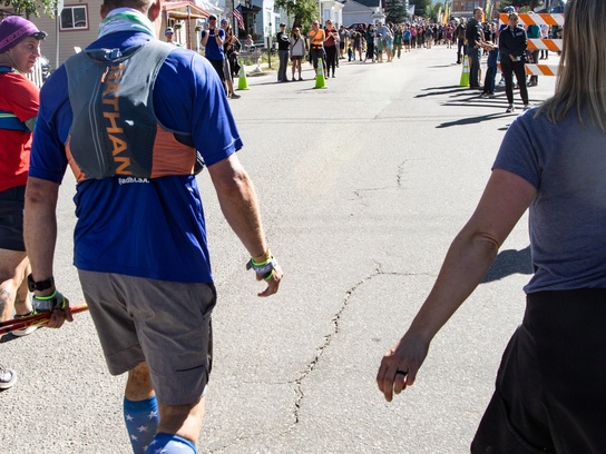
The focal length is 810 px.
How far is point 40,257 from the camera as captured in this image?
281 cm

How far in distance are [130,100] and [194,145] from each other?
247mm

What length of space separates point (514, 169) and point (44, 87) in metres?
1.55

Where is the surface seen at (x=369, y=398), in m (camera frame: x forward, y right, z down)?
(4.00, 0.32, 0.84)

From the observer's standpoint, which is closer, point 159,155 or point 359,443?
point 159,155

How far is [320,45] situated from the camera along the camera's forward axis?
992 inches

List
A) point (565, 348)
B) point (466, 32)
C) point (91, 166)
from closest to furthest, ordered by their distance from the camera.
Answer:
1. point (565, 348)
2. point (91, 166)
3. point (466, 32)

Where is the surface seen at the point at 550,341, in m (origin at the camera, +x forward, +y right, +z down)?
(2.14, 0.65, 0.30)

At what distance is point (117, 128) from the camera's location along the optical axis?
8.12ft

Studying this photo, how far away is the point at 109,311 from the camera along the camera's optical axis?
2673 mm

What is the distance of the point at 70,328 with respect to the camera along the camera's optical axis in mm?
4998

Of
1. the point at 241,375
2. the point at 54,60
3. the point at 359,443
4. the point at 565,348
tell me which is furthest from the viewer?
the point at 54,60

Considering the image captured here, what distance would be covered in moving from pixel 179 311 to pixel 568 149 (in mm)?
1260

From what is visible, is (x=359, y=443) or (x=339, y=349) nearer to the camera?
(x=359, y=443)

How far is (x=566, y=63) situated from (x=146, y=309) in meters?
1.44

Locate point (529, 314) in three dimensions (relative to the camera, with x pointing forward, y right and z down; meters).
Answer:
(2.23, 0.62, 0.24)

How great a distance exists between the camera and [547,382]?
2139mm

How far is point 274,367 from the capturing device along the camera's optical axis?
4.39 metres

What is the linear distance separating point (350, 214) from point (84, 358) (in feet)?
12.4

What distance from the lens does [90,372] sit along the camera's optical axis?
4.36m

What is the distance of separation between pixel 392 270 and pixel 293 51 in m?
20.2

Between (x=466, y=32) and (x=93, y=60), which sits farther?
(x=466, y=32)

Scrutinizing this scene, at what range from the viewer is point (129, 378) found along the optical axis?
290 cm
